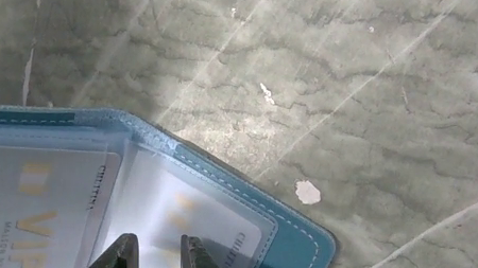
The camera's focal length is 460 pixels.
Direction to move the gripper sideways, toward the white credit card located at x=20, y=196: left.
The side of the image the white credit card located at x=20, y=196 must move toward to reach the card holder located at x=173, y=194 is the right.
